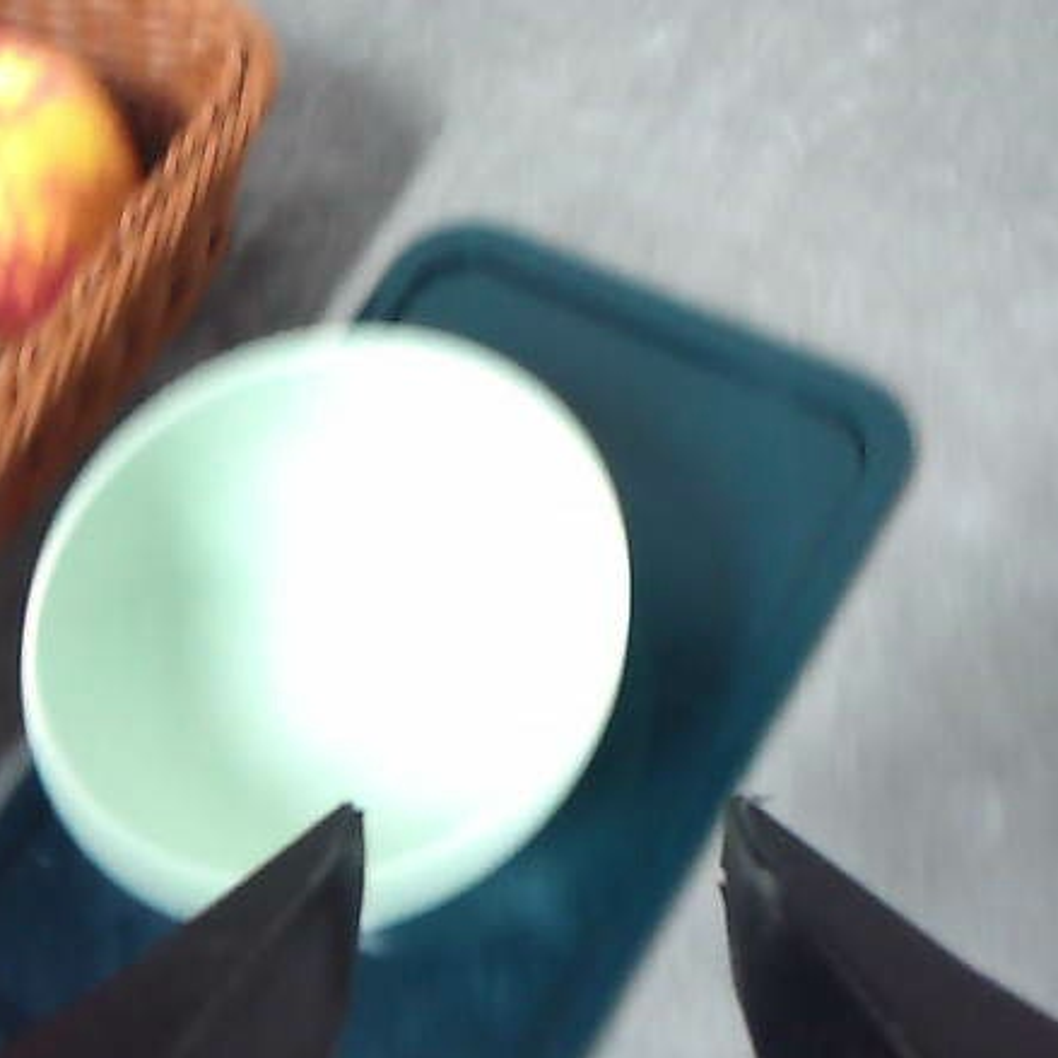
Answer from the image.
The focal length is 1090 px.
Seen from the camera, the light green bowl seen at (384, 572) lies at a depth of 283 mm.
